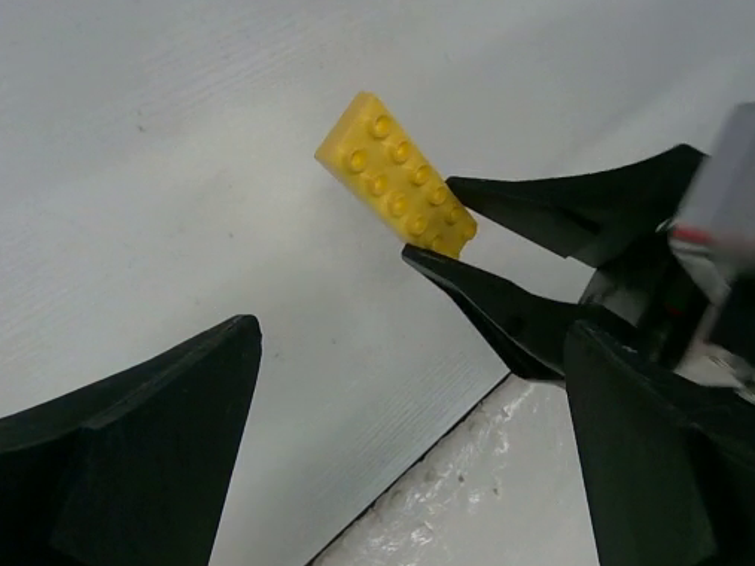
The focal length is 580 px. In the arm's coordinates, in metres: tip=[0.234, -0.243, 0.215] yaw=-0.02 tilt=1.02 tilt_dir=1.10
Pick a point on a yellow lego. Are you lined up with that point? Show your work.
Yellow lego: pixel (367, 151)
Where the gripper would land if lowered straight down: (206, 291)
Offset right in the image ~ 0.027 m
Offset up in the image ~ 0.059 m
Image right, in the arm's axes = (cos(yaw), sin(yaw)) = (cos(-0.02), sin(-0.02)) = (1.000, -0.020)
Image up, in the arm's axes = (-sin(yaw), cos(yaw)) = (0.020, 1.000)
Move = offset right * image right + offset up * image up = 0.027 * (1.000, -0.020) + 0.059 * (0.020, 1.000) = (0.028, 0.058) m
Goal = tip + move = (0.234, -0.243) + (0.028, 0.058) = (0.262, -0.185) m
Distance to move = sqrt(0.028**2 + 0.058**2) = 0.064 m
Lined up (within 0.02 m)? 0.064 >= 0.02, so no
